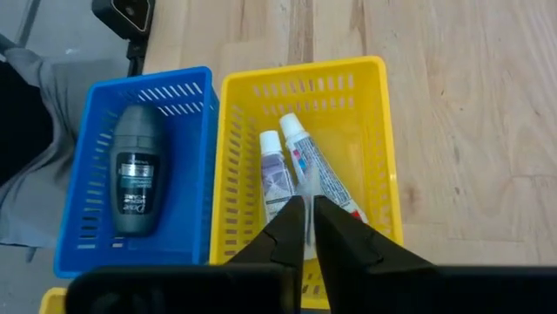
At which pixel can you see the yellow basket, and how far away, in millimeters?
(379, 139), 176 millimeters

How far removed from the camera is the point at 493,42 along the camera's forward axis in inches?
8.75

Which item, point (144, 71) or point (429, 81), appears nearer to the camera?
point (429, 81)

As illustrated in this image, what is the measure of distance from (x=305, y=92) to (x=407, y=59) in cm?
9.7

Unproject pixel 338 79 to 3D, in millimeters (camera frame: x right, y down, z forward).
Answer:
(41, -56, 198)

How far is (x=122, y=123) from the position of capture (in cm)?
23.2

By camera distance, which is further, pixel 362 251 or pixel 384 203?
pixel 384 203

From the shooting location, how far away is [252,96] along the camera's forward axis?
0.22m

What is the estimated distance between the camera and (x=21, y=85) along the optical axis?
2.003ft

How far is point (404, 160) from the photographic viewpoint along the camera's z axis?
215 millimetres

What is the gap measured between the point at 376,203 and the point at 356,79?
0.09 meters

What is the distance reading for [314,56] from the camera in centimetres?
25.7

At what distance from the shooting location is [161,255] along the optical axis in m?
0.24

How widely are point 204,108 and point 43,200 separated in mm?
567

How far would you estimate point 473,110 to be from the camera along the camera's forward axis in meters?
0.21

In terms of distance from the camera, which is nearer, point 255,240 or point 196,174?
point 255,240

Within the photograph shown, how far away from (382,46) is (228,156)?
0.16m

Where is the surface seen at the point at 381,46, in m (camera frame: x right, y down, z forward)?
(0.088, -0.098, 0.244)
